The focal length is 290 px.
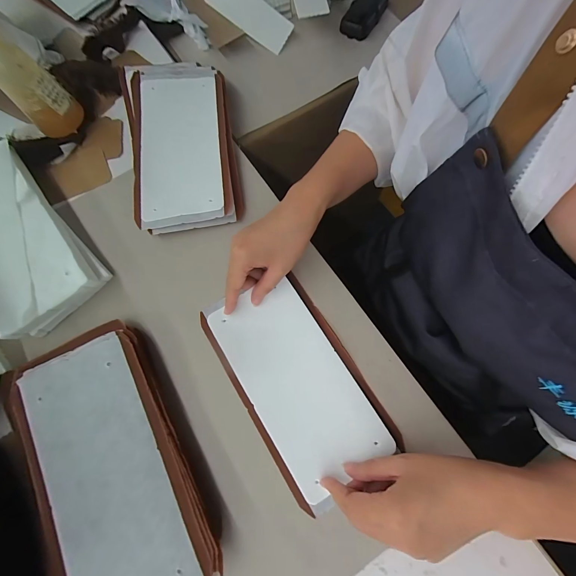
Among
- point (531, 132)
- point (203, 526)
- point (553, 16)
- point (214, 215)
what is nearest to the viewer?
point (553, 16)

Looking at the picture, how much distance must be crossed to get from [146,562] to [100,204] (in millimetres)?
407

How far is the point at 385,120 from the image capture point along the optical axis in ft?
1.098

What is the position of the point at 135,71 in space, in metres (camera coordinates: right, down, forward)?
(-0.235, -0.333, 0.448)

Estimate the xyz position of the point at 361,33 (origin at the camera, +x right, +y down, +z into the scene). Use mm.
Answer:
(124, -429, 491)

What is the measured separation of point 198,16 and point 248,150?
0.735 feet

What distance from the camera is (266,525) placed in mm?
301

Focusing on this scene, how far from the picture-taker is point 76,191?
408 mm

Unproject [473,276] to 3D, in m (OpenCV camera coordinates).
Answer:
(0.151, -0.009, 0.236)

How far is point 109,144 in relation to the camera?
0.427 meters

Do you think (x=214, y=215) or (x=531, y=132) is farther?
(x=214, y=215)

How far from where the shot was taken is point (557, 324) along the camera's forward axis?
20.3 cm

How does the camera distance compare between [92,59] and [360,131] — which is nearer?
[360,131]

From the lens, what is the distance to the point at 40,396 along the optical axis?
303mm

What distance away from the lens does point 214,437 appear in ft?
1.069

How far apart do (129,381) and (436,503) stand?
306 mm

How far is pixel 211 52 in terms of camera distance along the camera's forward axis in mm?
496

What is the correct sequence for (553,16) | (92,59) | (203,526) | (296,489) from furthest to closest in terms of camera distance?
(92,59) > (296,489) > (203,526) > (553,16)

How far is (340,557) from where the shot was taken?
29.0 cm

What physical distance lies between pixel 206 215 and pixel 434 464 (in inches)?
14.20

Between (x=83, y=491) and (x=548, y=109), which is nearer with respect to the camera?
(x=548, y=109)

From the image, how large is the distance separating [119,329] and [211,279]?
0.120 m

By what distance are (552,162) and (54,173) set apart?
1.811ft
